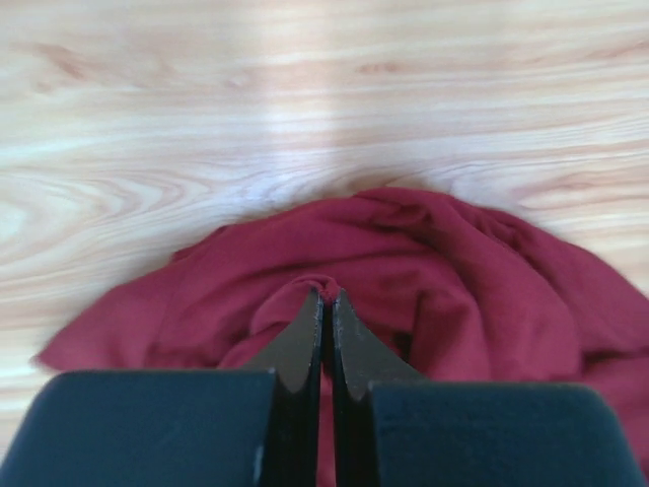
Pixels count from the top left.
depth of the spot at (x=4, y=346)
[a] 0.275 metres
[b] 0.430 metres
-> a
What's the camera depth reading for the spot at (x=476, y=20)?
[a] 0.217 metres
[b] 0.412 metres
-> a
How far into the scene is the spot at (x=25, y=344), counting from the camera?
[a] 0.131 metres
[b] 0.030 metres
[c] 0.275 metres
[d] 0.063 metres
-> c
Is the spot at (x=601, y=282) farther from the camera than the spot at (x=486, y=244), or is it the other way around?
[a] the spot at (x=486, y=244)
[b] the spot at (x=601, y=282)
-> b
